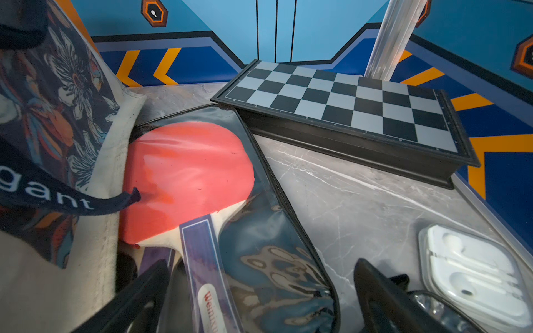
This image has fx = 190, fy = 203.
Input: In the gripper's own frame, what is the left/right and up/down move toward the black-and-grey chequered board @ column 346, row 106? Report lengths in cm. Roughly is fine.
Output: The alignment correction needed for the black-and-grey chequered board @ column 346, row 106 in the gripper frame is 12 cm to the right and 4 cm up.
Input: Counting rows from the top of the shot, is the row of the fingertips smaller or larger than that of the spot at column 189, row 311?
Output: The row number is smaller for the fingertips.
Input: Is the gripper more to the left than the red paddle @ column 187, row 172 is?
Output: No.
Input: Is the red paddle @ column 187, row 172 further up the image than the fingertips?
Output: Yes.
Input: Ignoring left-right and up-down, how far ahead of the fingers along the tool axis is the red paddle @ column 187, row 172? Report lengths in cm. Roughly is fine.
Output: The red paddle @ column 187, row 172: 11 cm.
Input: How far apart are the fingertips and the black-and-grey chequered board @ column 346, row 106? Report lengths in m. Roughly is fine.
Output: The fingertips are 0.24 m from the black-and-grey chequered board @ column 346, row 106.
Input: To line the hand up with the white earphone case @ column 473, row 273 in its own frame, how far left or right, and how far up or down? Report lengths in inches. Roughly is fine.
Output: The sideways and vertical offset from the gripper's axis to the white earphone case @ column 473, row 273 is 7 in to the right and 2 in down.
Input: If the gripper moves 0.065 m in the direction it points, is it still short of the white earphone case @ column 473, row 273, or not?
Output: No.
